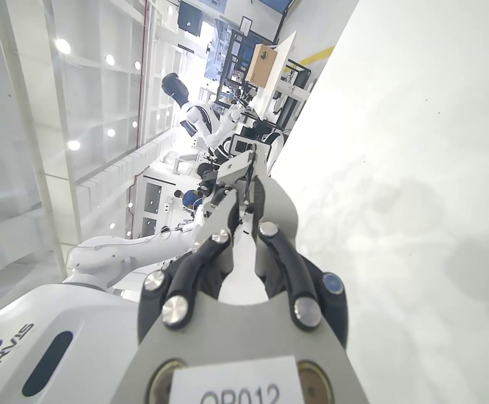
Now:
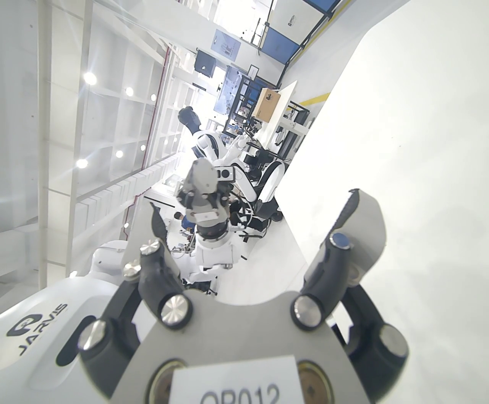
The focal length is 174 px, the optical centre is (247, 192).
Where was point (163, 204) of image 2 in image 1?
[164, 182]
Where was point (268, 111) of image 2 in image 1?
[263, 73]
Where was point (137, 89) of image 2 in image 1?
[118, 56]
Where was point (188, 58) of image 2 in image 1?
[170, 13]
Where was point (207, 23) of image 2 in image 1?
out of view
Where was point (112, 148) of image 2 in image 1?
[102, 126]
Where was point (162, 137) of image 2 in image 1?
[154, 111]
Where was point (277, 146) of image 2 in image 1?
[275, 115]
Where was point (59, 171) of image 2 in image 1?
[51, 155]
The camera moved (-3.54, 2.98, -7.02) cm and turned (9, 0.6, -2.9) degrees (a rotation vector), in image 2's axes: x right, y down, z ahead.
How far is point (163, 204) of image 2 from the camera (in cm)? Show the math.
Match in image 1: (164, 182)
Lens distortion: small
With the camera's turn undone = (164, 182) rotated by (-9, -0.6, 2.9) degrees = (162, 205)
Disparity in x = 162 - 163 = -1 px, too small to triangulate
Depth by eye ~ 536.8 cm
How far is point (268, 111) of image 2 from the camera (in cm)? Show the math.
Match in image 1: (263, 73)
Lens distortion: small
With the camera's turn undone = (263, 73) rotated by (-9, -0.6, 2.9) degrees = (265, 110)
Disparity in x = 265 - 268 = -3 px, too small to triangulate
Depth by eye ~ 163.5 cm
